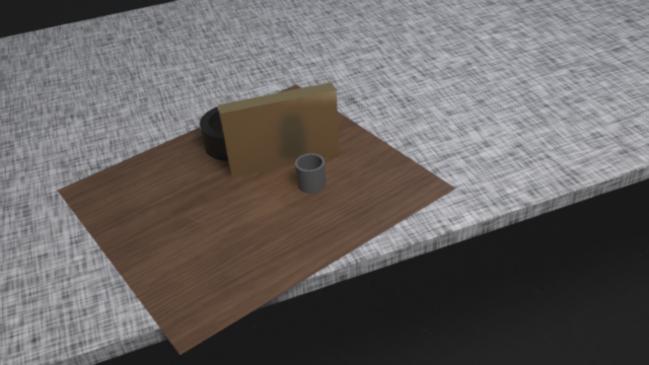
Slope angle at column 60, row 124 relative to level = 0 deg
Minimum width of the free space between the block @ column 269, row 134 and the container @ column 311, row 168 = 3.9cm
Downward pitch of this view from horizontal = 39 deg
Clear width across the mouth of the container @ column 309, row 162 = 3.9cm
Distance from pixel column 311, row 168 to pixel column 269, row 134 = 8.7cm
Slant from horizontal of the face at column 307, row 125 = 90 deg
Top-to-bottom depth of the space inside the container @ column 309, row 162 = 3.6cm
